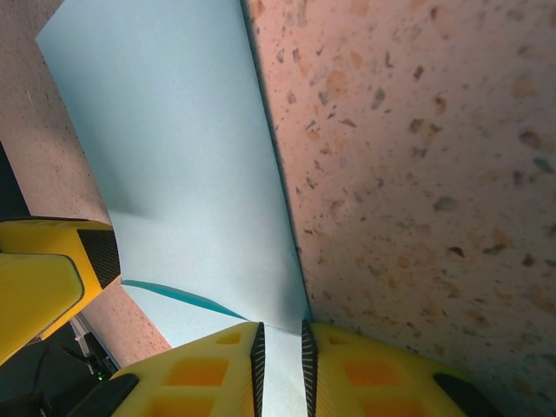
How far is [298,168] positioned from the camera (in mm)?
76

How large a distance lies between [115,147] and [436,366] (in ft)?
0.405

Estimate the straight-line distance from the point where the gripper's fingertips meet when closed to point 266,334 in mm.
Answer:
15

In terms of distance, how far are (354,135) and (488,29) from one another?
2.5 centimetres

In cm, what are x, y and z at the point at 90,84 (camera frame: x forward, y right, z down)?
(12.5, -7.0, -4.7)

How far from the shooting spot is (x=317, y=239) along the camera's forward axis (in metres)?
0.080

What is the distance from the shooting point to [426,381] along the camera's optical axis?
6.0 cm

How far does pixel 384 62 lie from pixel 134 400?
69 mm

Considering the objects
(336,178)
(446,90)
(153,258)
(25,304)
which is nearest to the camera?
(446,90)

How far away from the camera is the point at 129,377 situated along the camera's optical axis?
6.2 centimetres

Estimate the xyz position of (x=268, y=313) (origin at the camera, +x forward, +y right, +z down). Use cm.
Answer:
(10.1, -0.3, 3.0)

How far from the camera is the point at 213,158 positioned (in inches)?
3.58

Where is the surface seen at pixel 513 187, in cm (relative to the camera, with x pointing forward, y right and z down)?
(4.7, 3.3, -0.3)

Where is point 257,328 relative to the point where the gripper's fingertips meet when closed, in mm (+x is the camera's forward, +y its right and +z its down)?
(-9, -7, -6)

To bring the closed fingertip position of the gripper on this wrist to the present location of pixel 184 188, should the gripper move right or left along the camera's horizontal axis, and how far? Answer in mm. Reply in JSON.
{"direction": "left", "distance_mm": 31}

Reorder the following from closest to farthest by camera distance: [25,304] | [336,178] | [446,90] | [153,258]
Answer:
[446,90]
[336,178]
[25,304]
[153,258]

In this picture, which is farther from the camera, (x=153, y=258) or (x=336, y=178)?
(x=153, y=258)

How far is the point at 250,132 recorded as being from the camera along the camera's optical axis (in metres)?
0.080

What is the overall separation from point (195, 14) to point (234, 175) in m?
0.039

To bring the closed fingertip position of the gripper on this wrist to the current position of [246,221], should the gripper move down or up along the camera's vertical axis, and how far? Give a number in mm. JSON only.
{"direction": "up", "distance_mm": 32}

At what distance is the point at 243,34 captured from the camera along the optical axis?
7.3 centimetres

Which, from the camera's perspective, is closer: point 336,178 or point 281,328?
point 336,178

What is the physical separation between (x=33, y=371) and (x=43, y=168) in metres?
0.256

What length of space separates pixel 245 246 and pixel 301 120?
1.61 inches

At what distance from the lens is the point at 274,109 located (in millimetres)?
75

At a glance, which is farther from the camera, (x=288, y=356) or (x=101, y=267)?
(x=101, y=267)

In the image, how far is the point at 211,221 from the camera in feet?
0.336
